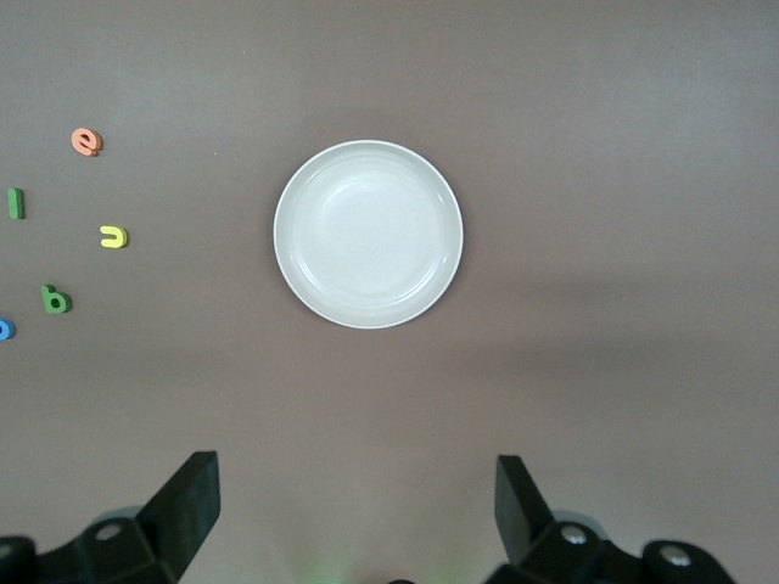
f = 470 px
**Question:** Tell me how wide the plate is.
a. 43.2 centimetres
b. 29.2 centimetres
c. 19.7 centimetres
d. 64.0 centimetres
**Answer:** c

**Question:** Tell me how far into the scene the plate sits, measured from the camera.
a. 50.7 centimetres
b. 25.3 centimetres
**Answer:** a

